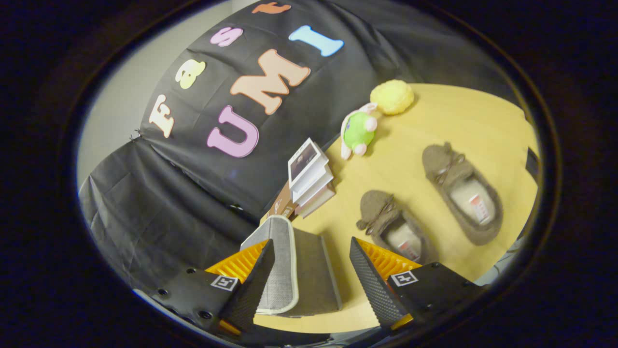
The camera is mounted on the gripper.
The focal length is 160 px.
When the spot at pixel column 232, row 194 and the spot at pixel column 289, row 103 are compared by distance to the camera, the closer is the spot at pixel column 289, row 103.
Seen from the camera, the spot at pixel column 319, row 143 lies at a depth of 91 centimeters.
In this photo, of the spot at pixel column 382, row 80 and the spot at pixel column 393, row 134, the one closer to the camera is the spot at pixel column 393, row 134.
The photo places the spot at pixel column 259, row 67 at a depth of 59 centimeters.
